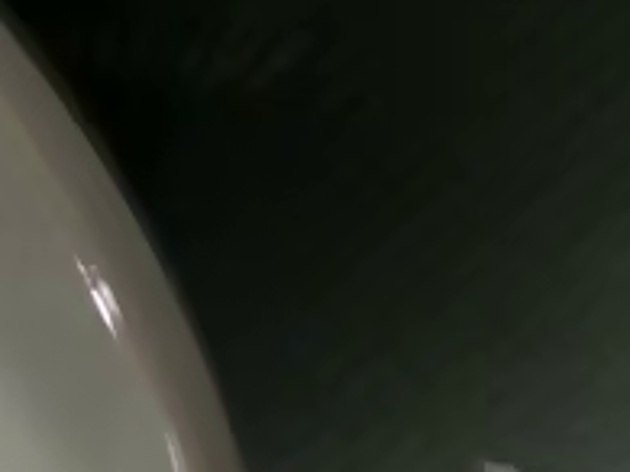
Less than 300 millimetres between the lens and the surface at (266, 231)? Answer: Yes.
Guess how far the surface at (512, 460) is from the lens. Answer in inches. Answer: Around 7.1 inches.
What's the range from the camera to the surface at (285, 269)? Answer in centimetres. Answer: It's 17.9 centimetres away.
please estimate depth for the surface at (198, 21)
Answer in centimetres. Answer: 17.2 centimetres from the camera.
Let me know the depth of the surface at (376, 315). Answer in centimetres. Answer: Somewhere near 17.9 centimetres.
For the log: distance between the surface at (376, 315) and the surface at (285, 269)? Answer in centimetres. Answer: Straight line: 1.7 centimetres.
